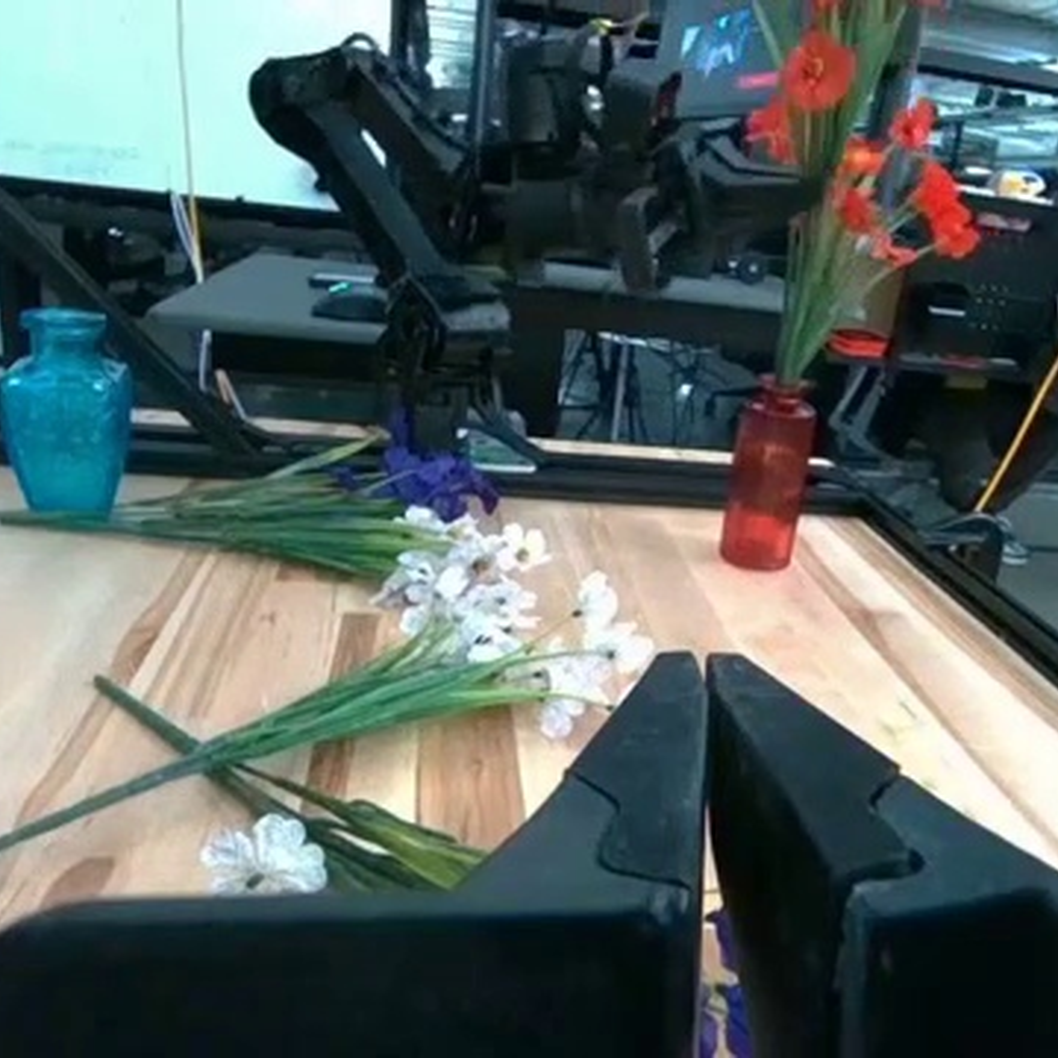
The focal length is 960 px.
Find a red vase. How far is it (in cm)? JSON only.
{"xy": [765, 477], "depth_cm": 64.6}
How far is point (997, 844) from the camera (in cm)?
6.4
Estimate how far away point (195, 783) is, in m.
0.376
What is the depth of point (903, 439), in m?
2.886
